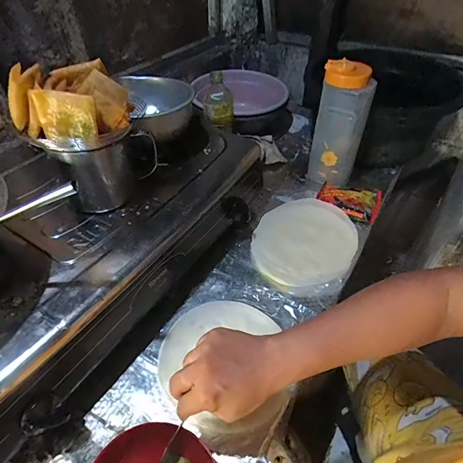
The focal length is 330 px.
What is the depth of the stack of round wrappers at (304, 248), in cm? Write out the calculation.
Opposite edges: (250, 243), (358, 242)
Real size: about 23.0 cm
Size in the image = sqrt((358 - 250)^2 + (243 - 242)^2) = 108 px
Distance from the camera = focal length * real size / size in the image = 330 * 23.0 / 108 = 70.3 cm
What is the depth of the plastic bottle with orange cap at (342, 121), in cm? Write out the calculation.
Opposite edges: (353, 61), (332, 184)
Real size: about 29.5 cm
Size in the image = sqrt((353 - 332)^2 + (184 - 61)^2) = 125 px
Distance from the camera = focal length * real size / size in the image = 330 * 29.5 / 125 = 77.9 cm
